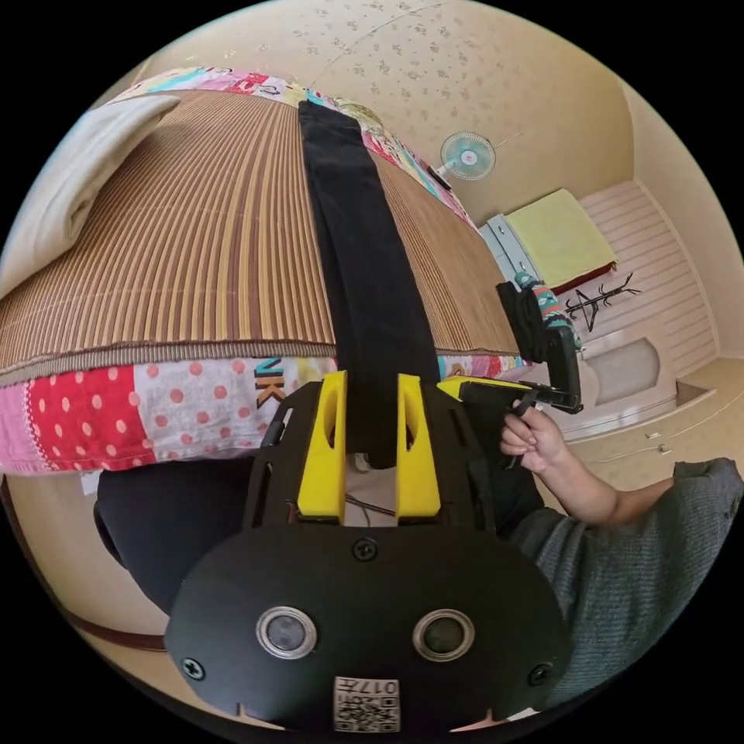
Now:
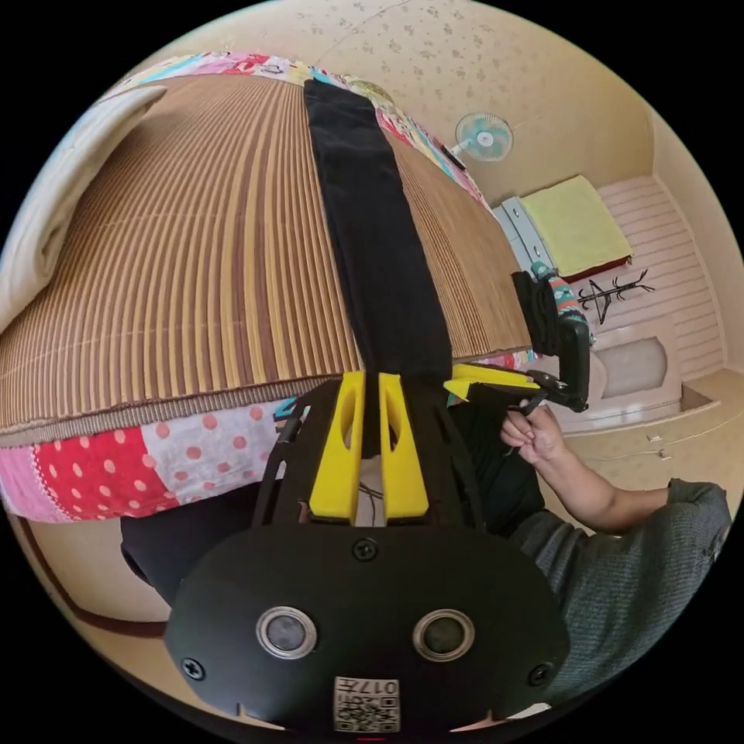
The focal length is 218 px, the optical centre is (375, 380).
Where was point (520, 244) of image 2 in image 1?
[506, 260]
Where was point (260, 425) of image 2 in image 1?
[241, 379]
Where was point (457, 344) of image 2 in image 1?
[440, 341]
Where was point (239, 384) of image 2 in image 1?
[226, 338]
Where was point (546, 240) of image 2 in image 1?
[531, 255]
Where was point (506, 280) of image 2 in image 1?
[491, 291]
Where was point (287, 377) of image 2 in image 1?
[270, 337]
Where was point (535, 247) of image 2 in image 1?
[520, 262]
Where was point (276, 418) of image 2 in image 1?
[256, 374]
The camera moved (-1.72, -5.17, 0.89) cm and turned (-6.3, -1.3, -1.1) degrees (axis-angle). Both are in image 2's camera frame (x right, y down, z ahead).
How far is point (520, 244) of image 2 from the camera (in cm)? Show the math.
Match in image 1: (506, 260)
Lens distortion: too large to triangulate
Depth ≈ 168.2 cm
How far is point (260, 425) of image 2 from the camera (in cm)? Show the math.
Match in image 1: (241, 379)
Lens distortion: too large to triangulate
Depth ≈ 14.1 cm
